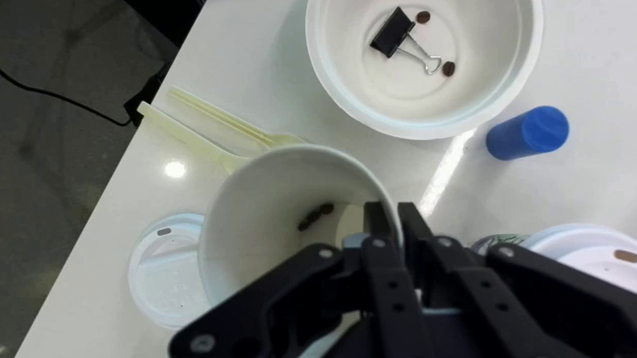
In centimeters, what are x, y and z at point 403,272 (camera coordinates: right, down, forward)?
(2.4, 2.6, 10.4)

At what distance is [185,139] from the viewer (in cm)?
31.0

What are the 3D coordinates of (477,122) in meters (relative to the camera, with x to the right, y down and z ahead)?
(0.103, -0.036, 0.241)

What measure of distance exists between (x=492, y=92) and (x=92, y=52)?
1249mm

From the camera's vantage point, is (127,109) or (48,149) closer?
(127,109)

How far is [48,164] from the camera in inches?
45.71

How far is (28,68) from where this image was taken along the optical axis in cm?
116.5

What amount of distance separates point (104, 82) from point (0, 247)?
0.606 metres

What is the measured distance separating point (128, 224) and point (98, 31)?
1.093 meters

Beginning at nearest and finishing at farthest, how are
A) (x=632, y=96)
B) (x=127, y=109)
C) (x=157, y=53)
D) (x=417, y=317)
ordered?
(x=417, y=317), (x=632, y=96), (x=127, y=109), (x=157, y=53)

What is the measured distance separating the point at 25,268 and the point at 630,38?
1499 mm

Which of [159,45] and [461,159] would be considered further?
[159,45]

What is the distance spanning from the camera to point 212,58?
0.312 meters

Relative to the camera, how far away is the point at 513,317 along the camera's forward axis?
0.084 m

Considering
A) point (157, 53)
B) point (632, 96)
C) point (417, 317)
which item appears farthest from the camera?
point (157, 53)

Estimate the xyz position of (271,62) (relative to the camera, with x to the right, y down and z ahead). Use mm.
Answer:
(-38, -96, 308)

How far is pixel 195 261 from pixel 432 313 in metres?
0.230

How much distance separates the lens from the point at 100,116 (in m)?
1.148

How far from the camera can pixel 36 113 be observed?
1163 mm

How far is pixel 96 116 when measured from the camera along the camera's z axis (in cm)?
114.8

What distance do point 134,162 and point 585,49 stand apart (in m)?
0.369

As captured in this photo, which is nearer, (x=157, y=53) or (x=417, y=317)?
(x=417, y=317)

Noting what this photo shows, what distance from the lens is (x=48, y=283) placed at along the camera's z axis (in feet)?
3.851
